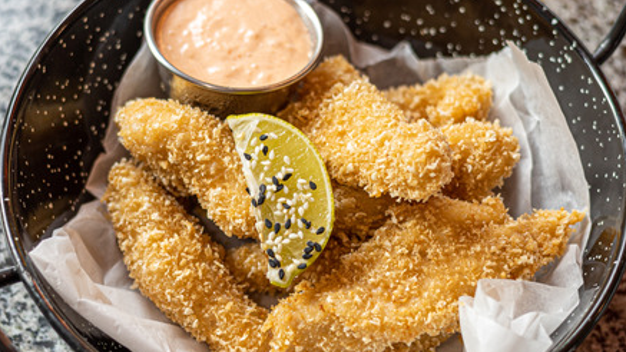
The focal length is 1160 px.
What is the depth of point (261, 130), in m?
0.393
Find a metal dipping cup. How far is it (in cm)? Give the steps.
Pixel: (218, 92)
Edge pixels: (146, 42), (318, 62)
Size in pixels = √((318 - 146)² + (62 - 42)²) = 173 px
Real size ≈ 6.3 cm
Depth = focal length × real size / size in pixels = 1160 × 6.3 / 173 = 42.2 cm
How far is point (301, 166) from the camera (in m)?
0.387
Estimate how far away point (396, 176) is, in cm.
38.0
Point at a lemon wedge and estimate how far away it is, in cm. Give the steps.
Pixel: (284, 192)
Edge pixels: (264, 113), (304, 269)
Size in pixels = √((304 - 264)² + (269 - 113)²) = 161 px
Real size ≈ 5.4 cm
Depth = focal length × real size / size in pixels = 1160 × 5.4 / 161 = 38.9 cm
